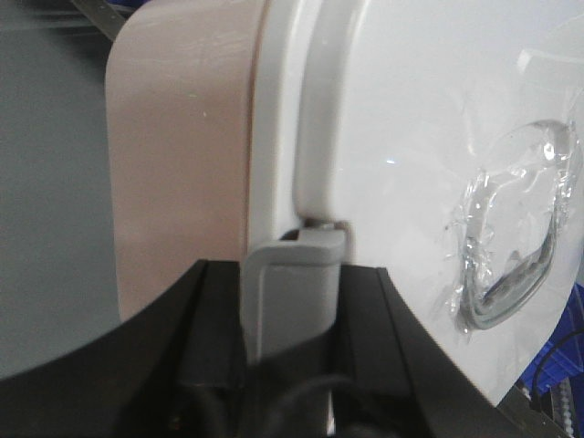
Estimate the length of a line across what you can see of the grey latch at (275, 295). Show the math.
True span ~ 2.0 cm
Opposite edges: (242, 294), (337, 298)
Apparent span = sqrt((337 - 242)**2 + (298 - 294)**2) = 95 px
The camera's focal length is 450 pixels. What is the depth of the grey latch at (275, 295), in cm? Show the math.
Distance from the camera = focal length * true span / apparent span = 450 * 2.0 / 95 = 9.5 cm
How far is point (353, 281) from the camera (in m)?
0.100
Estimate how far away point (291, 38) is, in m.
0.095
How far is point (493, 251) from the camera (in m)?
0.192
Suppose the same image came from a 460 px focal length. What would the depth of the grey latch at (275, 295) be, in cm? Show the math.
Distance from the camera = focal length * true span / apparent span = 460 * 2.0 / 95 = 9.7 cm
